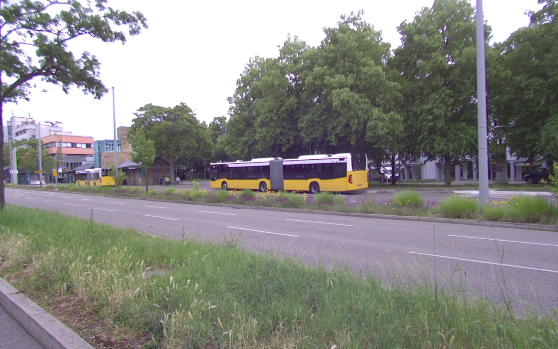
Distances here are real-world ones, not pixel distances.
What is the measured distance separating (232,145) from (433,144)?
20957 mm

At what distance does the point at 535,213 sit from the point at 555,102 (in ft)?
63.2

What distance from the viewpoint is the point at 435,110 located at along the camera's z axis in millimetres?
27434

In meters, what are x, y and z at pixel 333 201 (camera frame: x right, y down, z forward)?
(2.66, 1.29, 17.18)

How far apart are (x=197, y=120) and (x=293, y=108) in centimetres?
2235

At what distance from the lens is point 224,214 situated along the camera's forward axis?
53.0 feet

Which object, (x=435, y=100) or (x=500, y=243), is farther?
(x=435, y=100)

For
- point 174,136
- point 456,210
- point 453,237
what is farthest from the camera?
point 174,136

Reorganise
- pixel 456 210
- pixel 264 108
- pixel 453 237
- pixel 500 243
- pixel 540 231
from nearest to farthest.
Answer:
pixel 500 243
pixel 453 237
pixel 540 231
pixel 456 210
pixel 264 108

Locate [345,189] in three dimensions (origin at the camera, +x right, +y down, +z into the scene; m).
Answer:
(4.86, 1.09, 26.05)

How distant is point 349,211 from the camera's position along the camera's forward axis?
15500mm

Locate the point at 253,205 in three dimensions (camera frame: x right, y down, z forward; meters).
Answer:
(-1.48, 1.70, 19.91)

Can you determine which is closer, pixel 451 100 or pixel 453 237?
pixel 453 237

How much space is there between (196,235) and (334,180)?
59.9 ft

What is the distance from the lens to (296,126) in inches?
1340

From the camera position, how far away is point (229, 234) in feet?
32.5

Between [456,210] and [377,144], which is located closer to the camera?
[456,210]

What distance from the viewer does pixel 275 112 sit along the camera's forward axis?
33.8m

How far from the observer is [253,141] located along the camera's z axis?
38.6 m

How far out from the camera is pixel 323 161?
1074 inches

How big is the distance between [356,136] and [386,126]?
2485 mm

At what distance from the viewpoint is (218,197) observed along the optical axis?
22.3 metres

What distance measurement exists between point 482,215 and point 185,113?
46.4 meters
